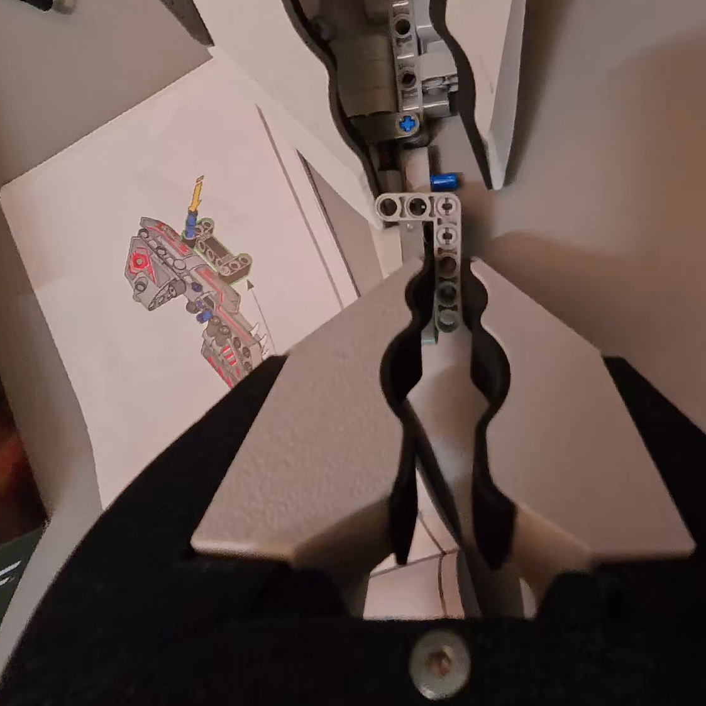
[INFO] lens-to-light-grey L-shaped liftarm at x=439, y=235 distance: 14 cm
[INFO] lens-to-spot at x=84, y=15 distance: 21 cm
[INFO] lens-to-spot at x=433, y=7 distance: 12 cm
[INFO] lens-to-spot at x=657, y=489 distance: 7 cm
[INFO] lens-to-spot at x=21, y=222 distance: 23 cm
[INFO] lens-to-spot at x=70, y=396 distance: 23 cm
[INFO] the spot at x=321, y=121 observed depth: 13 cm
